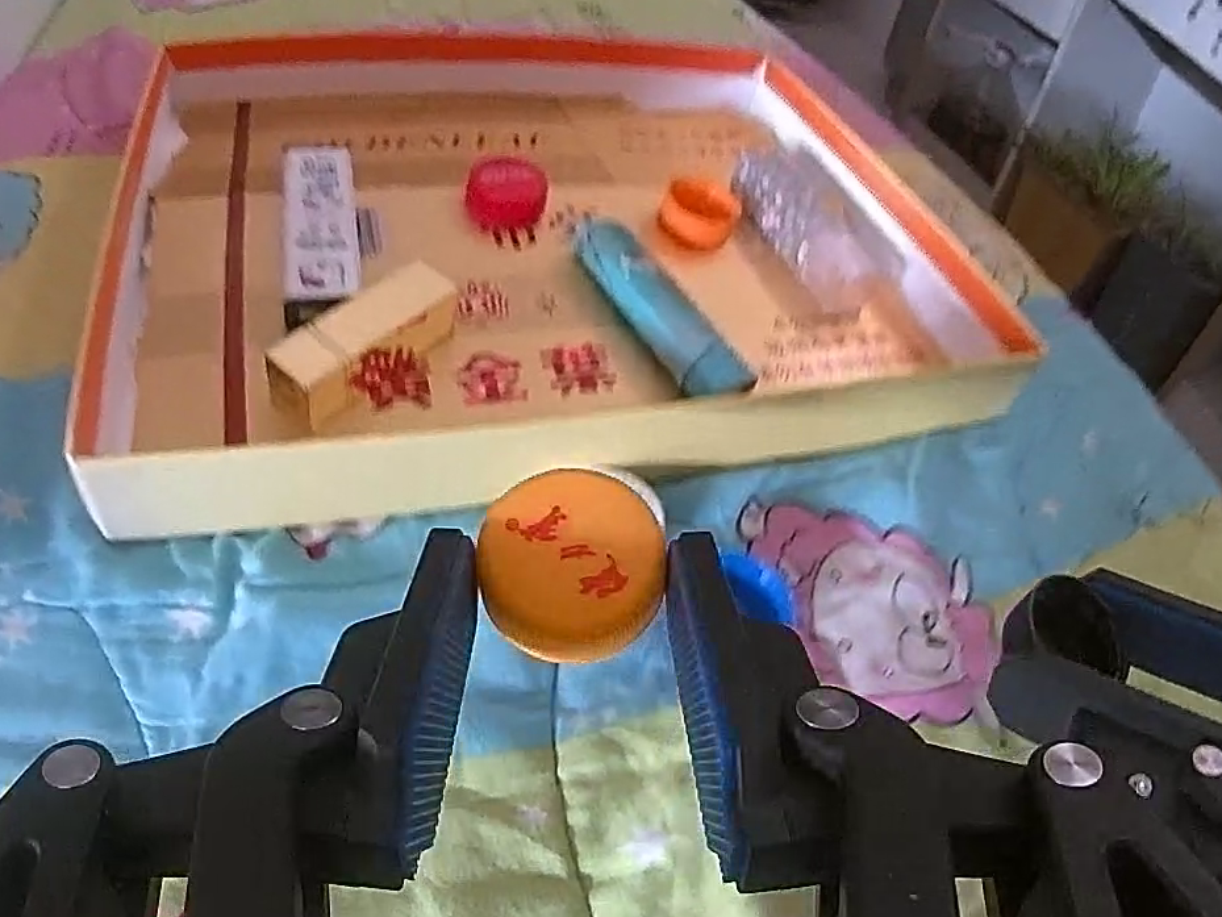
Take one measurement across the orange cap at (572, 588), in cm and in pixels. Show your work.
Physical span ≈ 3.1 cm
Opposite edges: (572, 467), (572, 663)
Apparent span = 663 - 467 = 196 px
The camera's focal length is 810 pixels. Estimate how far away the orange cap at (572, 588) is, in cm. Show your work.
Depth = focal length · physical span / apparent span = 810 · 3.1 / 196 = 12.8 cm
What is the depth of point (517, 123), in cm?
35.7
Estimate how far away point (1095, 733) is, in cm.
11.3
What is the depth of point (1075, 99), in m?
1.258
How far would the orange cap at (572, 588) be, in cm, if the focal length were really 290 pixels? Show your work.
Depth = focal length · physical span / apparent span = 290 · 3.1 / 196 = 4.6 cm
